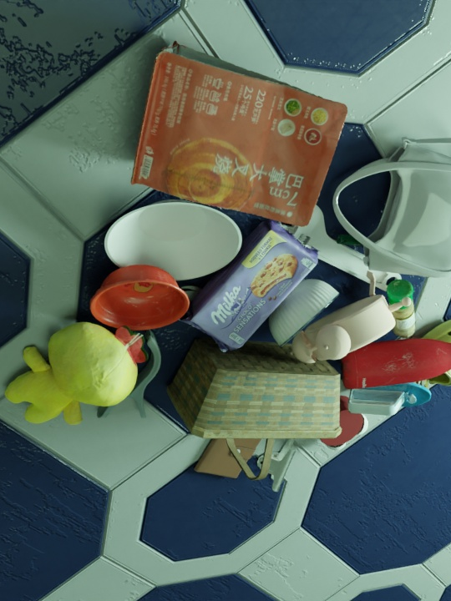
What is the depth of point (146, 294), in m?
1.008
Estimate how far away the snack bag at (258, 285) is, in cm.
107.6
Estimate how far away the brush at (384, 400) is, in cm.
129.4
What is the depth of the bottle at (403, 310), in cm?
124.0
